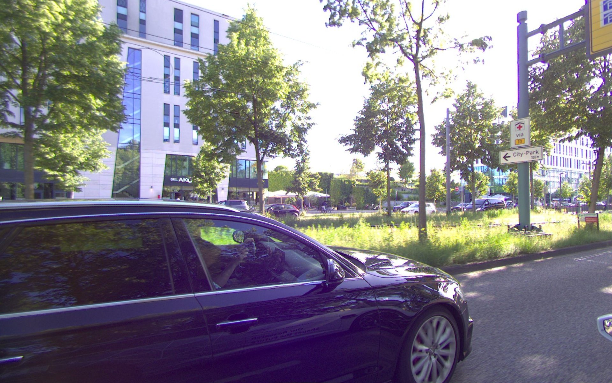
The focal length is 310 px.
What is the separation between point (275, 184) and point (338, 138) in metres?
38.0

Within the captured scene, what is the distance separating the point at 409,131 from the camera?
2212 centimetres

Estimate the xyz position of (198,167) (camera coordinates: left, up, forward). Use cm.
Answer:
(908, 208, 2596)

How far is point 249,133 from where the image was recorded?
16875mm

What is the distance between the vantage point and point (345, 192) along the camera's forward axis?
59.4 metres

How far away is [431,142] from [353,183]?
3147 centimetres

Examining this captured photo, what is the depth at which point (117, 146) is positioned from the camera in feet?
117

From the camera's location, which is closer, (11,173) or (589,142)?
(589,142)

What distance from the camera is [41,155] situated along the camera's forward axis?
20.7m

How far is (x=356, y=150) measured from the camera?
20.3 meters

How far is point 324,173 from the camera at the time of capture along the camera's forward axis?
60963mm

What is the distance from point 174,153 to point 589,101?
126 ft

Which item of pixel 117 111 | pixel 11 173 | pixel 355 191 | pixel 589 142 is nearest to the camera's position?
pixel 589 142

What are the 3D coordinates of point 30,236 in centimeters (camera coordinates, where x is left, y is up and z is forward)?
(1095, -161, 1238)

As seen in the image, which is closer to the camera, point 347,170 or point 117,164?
point 117,164

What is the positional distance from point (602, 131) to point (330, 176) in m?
50.5

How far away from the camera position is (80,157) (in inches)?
872

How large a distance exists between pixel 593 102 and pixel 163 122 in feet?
128

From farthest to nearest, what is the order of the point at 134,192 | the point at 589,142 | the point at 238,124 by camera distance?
1. the point at 134,192
2. the point at 238,124
3. the point at 589,142

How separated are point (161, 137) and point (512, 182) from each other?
177ft

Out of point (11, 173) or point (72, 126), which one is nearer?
point (72, 126)

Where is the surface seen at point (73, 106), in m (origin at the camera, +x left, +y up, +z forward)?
(11.62, 4.16, 15.51)

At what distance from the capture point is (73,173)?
74.8 feet
